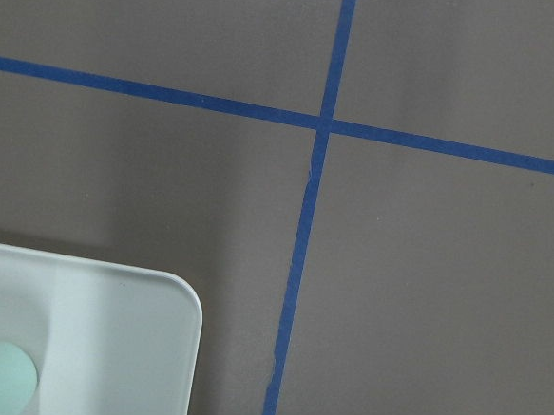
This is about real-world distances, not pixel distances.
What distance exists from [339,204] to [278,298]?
0.09 metres

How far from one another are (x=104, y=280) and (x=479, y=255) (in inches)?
11.34

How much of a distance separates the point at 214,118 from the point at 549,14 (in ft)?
0.86

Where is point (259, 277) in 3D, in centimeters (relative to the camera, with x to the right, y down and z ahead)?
(-1.3, 5.4, 33.9)

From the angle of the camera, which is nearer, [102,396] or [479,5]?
[479,5]

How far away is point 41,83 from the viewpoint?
326mm

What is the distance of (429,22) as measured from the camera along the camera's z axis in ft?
1.05

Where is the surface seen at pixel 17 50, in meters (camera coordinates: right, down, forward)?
(-0.192, -0.116, 0.324)

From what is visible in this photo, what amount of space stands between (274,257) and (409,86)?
16.5cm

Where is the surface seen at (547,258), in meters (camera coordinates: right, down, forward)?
(0.211, 0.040, 0.337)

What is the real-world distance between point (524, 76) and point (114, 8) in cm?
31.0

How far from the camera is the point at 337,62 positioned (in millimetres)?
324

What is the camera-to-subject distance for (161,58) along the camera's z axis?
1.064 feet

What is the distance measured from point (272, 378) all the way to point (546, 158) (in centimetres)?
27.2

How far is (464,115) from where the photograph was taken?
32.7 cm

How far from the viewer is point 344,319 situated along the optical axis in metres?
0.34

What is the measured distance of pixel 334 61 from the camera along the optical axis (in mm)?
324

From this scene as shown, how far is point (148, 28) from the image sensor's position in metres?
0.32

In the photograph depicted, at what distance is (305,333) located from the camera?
343mm
